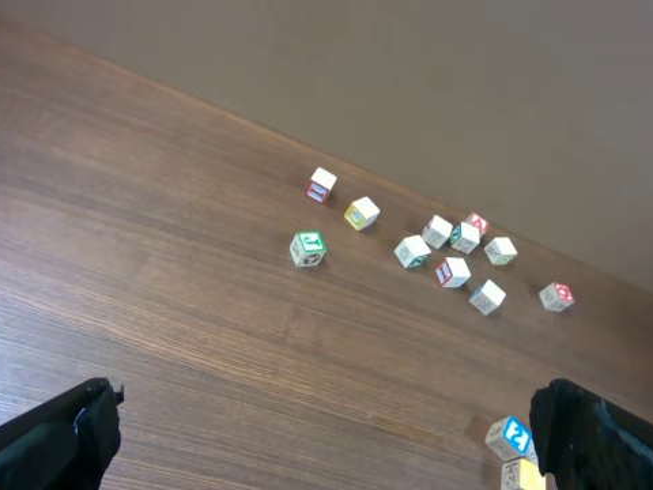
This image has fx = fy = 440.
<question>Which one is closer up, the surface at <484, 381> or the surface at <7, 305>? Tell me briefly.</question>
<answer>That would be the surface at <7, 305>.</answer>
<question>The surface at <189, 432> is less than 30 in from camera, true?</question>
<answer>Yes</answer>
<question>Estimate depth: the surface at <41, 278>. Tell me briefly.</question>
<answer>The camera is 16.0 in from the surface at <41, 278>.</answer>
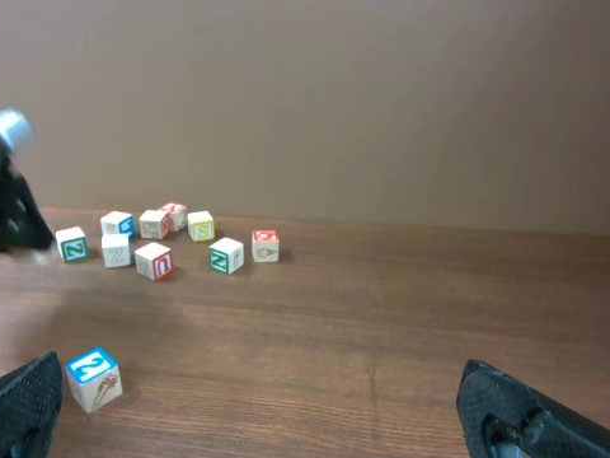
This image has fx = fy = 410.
<question>Which one is closer up, the surface at <87, 314> or the surface at <156, 57>? Tell me briefly.</question>
<answer>That would be the surface at <87, 314>.</answer>
<question>The surface at <470, 397> is less than 2 in from camera, true?</question>
<answer>No</answer>
<question>Estimate depth: the surface at <422, 261>. Tell me briefly.</question>
<answer>The camera is 21.5 in from the surface at <422, 261>.</answer>
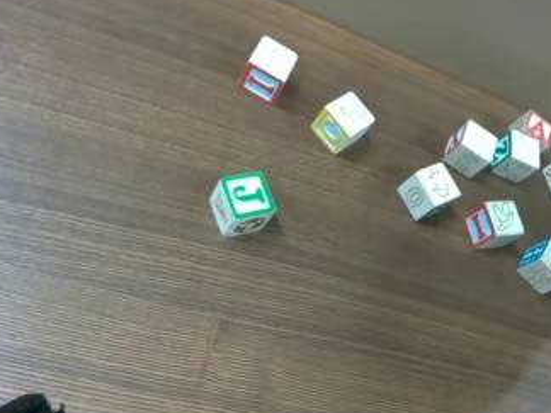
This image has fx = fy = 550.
<question>Which one is closer up, the surface at <227, 165> or the surface at <237, 367>? Tell me briefly.</question>
<answer>That would be the surface at <237, 367>.</answer>
<question>The surface at <0, 80> is less than 36 in from camera, true?</question>
<answer>Yes</answer>
<question>Estimate depth: the surface at <521, 87>. Tell me briefly.</question>
<answer>The camera is 19.9 in from the surface at <521, 87>.</answer>
